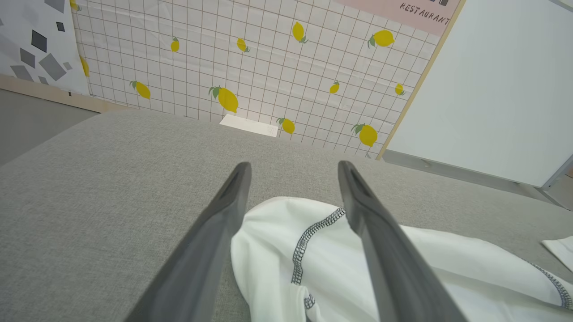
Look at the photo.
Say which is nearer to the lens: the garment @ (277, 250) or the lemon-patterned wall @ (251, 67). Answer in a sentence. Of the garment @ (277, 250) and the lemon-patterned wall @ (251, 67), the one in front from the camera's view is the garment.
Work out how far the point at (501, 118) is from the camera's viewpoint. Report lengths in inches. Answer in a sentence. From where the picture was taken, the point at (501, 118) is about 40.0 in away.
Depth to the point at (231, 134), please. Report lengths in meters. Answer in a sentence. Relative to the camera, the point at (231, 134) sits at a depth of 0.371 m.
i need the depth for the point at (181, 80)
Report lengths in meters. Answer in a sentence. The point at (181, 80) has a depth from the camera of 0.826 m.
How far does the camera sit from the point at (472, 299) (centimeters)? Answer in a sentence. The point at (472, 299) is at a depth of 19.5 cm.
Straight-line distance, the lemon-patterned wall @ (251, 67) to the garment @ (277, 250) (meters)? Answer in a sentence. The distance of the lemon-patterned wall @ (251, 67) from the garment @ (277, 250) is about 0.725 m.
